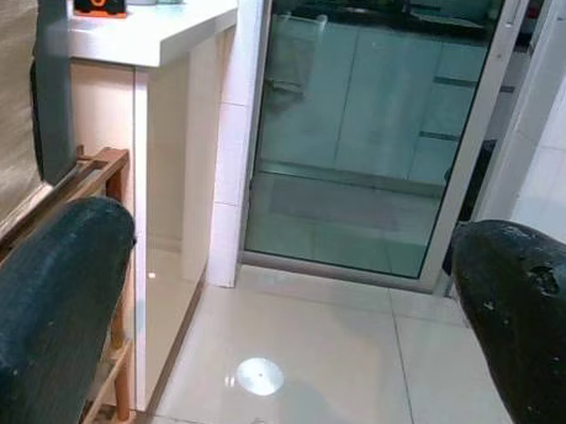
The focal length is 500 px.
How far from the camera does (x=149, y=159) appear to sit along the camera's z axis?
2.451ft

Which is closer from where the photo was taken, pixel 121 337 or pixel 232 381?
pixel 121 337

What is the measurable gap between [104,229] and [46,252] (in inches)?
0.63

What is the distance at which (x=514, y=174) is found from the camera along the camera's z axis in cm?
122.1

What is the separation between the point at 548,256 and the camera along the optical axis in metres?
0.076

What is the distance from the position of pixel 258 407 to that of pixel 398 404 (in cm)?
31.6

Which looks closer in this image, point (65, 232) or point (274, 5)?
point (65, 232)

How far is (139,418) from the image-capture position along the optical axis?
3.306 feet

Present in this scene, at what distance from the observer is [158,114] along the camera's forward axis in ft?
2.454

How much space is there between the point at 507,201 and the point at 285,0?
28.75 inches

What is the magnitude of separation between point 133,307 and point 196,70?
0.447m

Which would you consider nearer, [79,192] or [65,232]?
[65,232]

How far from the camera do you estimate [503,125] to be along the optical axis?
49.56 inches

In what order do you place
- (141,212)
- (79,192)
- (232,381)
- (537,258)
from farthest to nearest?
(232,381) → (141,212) → (79,192) → (537,258)

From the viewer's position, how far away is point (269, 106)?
1346 mm

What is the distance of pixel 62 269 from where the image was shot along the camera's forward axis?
71 mm

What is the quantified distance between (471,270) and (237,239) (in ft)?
4.289

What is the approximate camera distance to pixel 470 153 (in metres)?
1.310

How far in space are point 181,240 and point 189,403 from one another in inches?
14.21

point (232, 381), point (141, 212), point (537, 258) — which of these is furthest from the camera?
point (232, 381)

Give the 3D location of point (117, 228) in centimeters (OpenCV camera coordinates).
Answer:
(-3.1, 0.3, 9.4)

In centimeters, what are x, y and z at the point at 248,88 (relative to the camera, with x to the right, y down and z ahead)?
(-8.5, -30.5, 121.4)

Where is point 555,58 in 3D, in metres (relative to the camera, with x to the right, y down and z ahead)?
(0.587, -0.333, 1.094)
